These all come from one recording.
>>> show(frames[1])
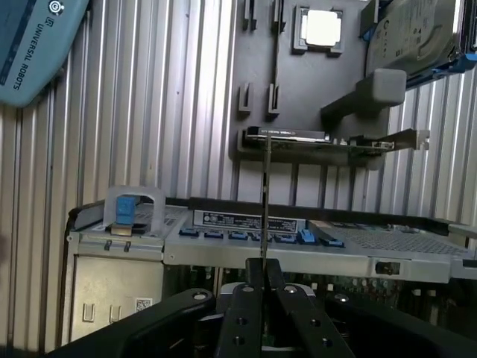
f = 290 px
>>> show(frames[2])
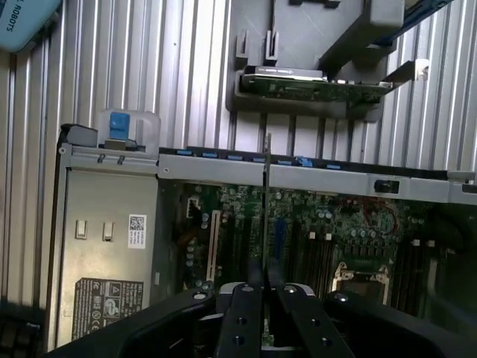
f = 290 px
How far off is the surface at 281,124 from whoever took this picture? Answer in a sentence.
It's about 389 mm away.
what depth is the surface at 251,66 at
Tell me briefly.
Roughly 309 mm from the viewpoint.
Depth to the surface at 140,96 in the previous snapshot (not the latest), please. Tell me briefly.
374 mm.
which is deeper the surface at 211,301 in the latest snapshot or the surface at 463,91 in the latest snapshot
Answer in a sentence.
The surface at 463,91 in the latest snapshot is the farther one.
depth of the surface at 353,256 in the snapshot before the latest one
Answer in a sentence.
The surface at 353,256 in the snapshot before the latest one sits about 228 mm away.
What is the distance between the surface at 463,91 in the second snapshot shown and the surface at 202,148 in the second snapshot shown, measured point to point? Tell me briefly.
Close to 370 mm.
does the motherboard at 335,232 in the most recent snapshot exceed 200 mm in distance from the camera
yep
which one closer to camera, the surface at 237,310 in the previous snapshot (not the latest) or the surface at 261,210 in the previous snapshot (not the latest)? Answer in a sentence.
That's the surface at 237,310 in the previous snapshot (not the latest).
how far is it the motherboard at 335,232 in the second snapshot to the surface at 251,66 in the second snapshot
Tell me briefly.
230 mm
